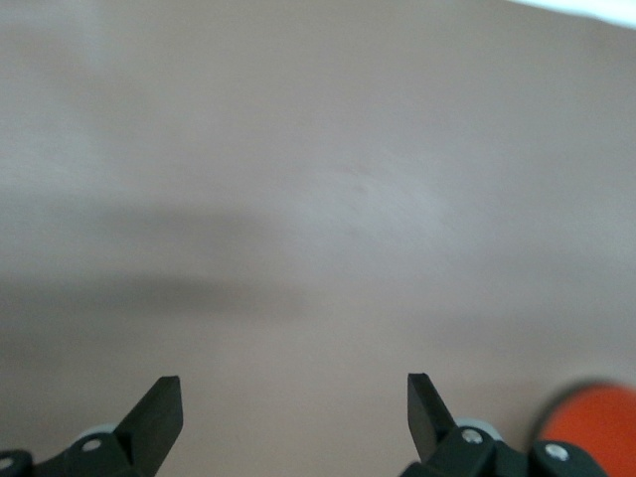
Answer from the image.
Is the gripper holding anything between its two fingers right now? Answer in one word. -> No
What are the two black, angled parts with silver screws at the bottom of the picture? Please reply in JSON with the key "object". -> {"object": "gripper fingers"}
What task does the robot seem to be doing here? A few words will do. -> Unclear, perhaps approaching a round orange object
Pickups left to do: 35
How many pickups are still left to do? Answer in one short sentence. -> There are 35 pickups left to do.
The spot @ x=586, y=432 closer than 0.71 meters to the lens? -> yes
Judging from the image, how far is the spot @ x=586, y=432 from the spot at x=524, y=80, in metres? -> 0.38 meters
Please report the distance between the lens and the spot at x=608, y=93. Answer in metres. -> 0.43 meters
